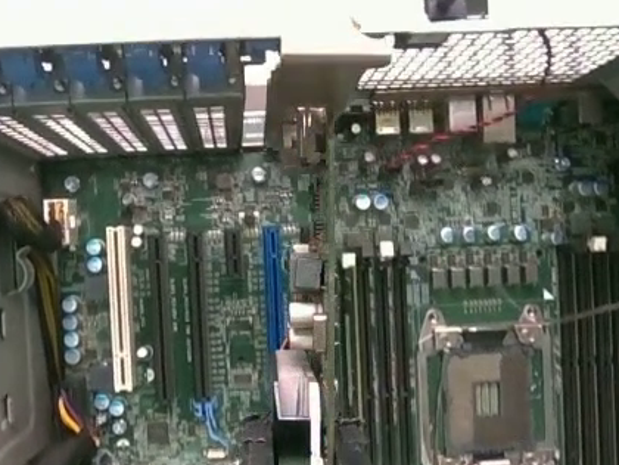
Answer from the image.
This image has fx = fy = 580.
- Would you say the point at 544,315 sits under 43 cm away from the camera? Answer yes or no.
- Yes
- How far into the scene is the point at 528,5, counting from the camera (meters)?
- 0.18 m
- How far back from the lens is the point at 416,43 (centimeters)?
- 20 cm
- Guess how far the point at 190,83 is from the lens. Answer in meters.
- 0.21 m
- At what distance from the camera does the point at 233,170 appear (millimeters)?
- 316 mm
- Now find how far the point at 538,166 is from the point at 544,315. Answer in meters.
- 0.08 m
